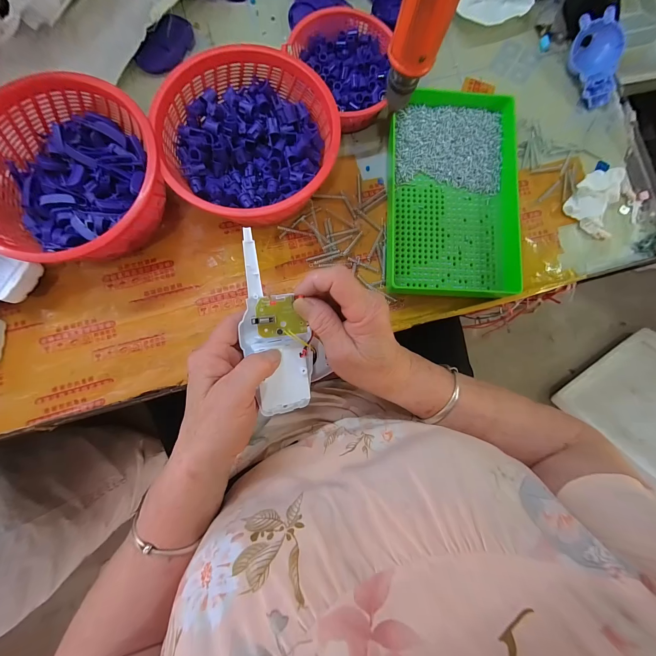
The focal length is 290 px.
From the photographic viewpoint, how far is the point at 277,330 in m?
0.24

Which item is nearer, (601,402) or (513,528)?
(513,528)

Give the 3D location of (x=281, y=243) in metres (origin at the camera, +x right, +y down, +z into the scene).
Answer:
(-0.056, -0.103, 0.350)

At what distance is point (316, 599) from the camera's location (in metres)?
0.15

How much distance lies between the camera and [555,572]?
0.15 meters

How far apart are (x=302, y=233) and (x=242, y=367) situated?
0.20 meters

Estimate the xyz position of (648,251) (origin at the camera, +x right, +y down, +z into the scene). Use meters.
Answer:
(0.411, -0.098, 0.371)

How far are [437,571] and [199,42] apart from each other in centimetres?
58.8

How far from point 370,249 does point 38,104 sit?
37.3cm

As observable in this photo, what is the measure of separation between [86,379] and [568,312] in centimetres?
139.1

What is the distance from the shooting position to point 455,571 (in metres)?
0.15

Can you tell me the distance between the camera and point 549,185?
37.3 cm

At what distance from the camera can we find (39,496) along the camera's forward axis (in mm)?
526

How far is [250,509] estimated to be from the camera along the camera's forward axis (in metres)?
0.22

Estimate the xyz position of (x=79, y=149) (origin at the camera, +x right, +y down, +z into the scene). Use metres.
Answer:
(-0.266, -0.191, 0.309)

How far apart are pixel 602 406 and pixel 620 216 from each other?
2.960 ft

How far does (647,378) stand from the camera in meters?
1.00

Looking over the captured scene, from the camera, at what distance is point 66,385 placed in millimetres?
316

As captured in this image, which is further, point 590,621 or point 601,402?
point 601,402

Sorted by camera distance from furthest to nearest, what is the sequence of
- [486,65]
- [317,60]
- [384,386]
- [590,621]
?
1. [486,65]
2. [317,60]
3. [384,386]
4. [590,621]

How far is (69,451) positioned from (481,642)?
2.811 ft

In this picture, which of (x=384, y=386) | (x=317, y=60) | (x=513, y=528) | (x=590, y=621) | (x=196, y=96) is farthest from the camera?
(x=317, y=60)
